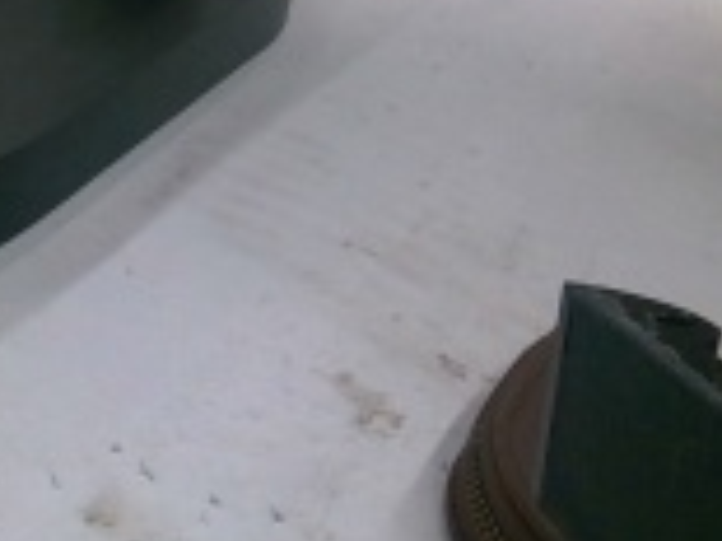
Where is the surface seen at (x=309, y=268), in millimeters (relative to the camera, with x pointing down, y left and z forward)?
(0, 15, 292)

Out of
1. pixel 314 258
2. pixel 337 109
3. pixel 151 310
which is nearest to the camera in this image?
pixel 151 310

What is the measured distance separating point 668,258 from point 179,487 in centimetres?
19.1

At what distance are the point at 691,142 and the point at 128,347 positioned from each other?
0.249 metres

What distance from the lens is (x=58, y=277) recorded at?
0.851 ft

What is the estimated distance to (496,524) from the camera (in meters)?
0.216

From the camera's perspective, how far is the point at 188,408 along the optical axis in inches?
9.38

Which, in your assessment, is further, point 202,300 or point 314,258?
point 314,258

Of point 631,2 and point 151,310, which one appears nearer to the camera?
point 151,310

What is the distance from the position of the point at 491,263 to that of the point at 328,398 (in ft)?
0.278

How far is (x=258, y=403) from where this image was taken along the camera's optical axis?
0.246 metres

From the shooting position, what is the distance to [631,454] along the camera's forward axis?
101 millimetres

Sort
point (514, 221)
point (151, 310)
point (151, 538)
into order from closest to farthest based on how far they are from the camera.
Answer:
point (151, 538), point (151, 310), point (514, 221)

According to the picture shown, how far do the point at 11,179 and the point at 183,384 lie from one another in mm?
71

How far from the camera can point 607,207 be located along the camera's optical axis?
36.0 centimetres

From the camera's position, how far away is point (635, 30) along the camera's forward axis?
1.573 feet

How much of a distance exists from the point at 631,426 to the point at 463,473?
13.5cm

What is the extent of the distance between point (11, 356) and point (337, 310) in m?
0.091

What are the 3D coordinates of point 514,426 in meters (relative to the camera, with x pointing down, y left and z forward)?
(0.034, -0.031, 0.226)

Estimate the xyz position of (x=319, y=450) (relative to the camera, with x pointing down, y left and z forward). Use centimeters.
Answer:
(4.2, 1.0, 24.0)

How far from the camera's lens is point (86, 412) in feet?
0.746

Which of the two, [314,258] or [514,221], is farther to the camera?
[514,221]

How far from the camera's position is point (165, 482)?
219mm
